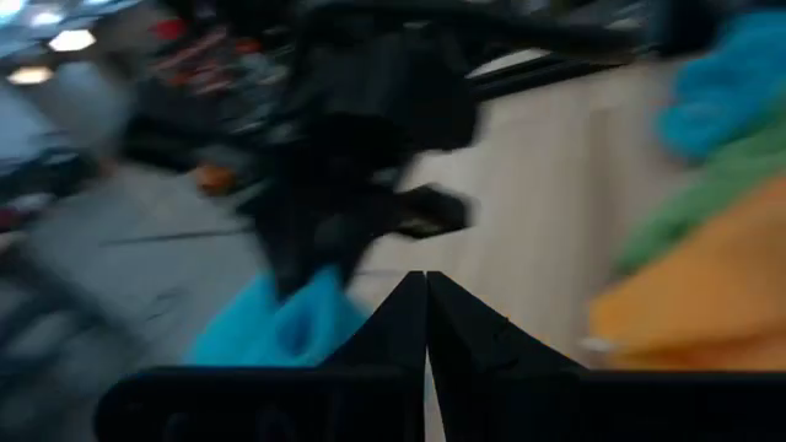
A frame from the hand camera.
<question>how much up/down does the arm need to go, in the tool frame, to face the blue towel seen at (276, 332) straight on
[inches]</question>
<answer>You need 1.8 in down.</answer>
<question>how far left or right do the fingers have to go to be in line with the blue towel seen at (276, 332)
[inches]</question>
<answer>Roughly 2.4 in left.</answer>
